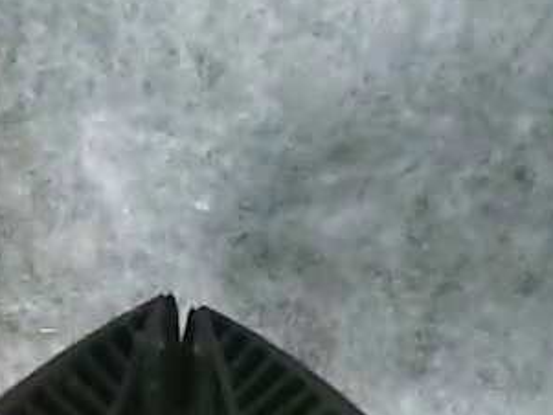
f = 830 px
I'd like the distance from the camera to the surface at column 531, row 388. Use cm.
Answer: Somewhere near 15.3 centimetres.
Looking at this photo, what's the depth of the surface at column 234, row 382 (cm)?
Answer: The camera is 11.1 centimetres from the surface at column 234, row 382.
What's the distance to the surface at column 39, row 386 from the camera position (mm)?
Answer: Its depth is about 103 millimetres.
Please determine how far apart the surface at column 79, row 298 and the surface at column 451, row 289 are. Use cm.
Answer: Best guess: 6.6 centimetres.
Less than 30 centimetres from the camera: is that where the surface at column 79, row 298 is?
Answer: yes
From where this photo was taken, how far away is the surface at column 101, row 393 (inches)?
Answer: It's roughly 4.3 inches from the lens.
